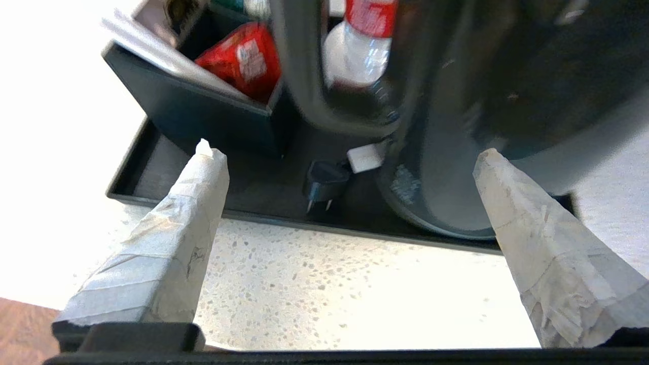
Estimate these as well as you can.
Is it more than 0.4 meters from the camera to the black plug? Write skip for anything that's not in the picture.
No
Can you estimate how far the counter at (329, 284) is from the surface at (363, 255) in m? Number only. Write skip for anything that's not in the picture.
0.030
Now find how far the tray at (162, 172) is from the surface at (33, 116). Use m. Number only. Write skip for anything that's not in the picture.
0.134
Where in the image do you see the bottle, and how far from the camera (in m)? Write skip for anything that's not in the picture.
(360, 45), 0.276 meters
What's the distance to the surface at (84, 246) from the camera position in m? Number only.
0.225
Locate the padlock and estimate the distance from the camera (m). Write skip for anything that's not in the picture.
skip
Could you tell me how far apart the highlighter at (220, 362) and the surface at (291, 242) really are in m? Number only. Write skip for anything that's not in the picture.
skip
